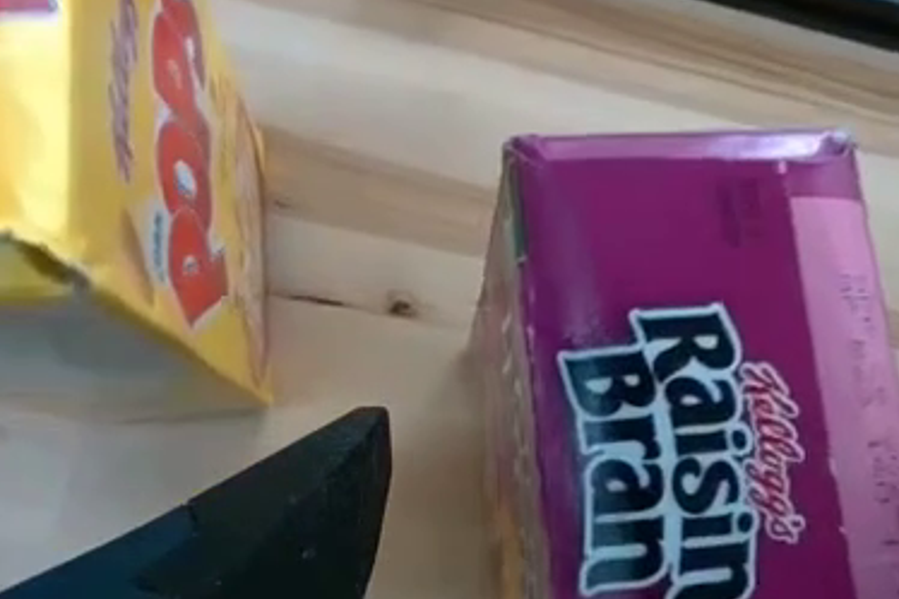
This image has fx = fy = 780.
From the middle of the image, which direction, left or right, should a sideways sweep go so that it reaches the border having never met the magenta-pink Raisin Bran cereal box at pixel x=715, y=426? Left.
Would rotating the camera to the left push the magenta-pink Raisin Bran cereal box at pixel x=715, y=426 further from the centre of view? Yes.
